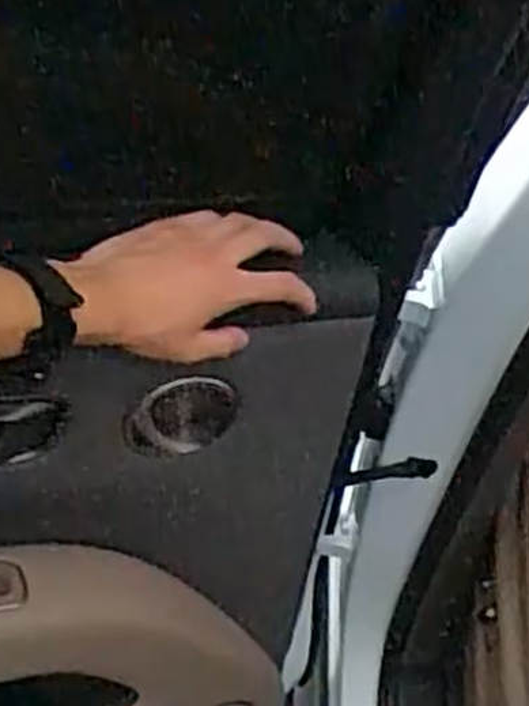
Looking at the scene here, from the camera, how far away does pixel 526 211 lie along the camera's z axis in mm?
838

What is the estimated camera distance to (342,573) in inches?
49.09

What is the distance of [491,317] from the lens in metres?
0.923

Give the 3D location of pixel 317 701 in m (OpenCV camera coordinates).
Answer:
(0.078, 0.508, 1.415)

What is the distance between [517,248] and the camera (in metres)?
0.867

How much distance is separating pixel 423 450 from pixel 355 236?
40.4 cm

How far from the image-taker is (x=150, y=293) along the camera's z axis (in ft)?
2.009

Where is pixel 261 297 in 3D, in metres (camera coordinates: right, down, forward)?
(0.000, -0.035, 0.649)

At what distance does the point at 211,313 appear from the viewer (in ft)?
2.109

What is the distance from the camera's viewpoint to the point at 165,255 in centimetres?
62.9

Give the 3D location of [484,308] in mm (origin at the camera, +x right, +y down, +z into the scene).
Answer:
(206, -41, 921)

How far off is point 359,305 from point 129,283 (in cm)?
23.0

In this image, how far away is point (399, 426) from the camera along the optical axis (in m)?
1.052

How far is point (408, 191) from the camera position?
687 millimetres
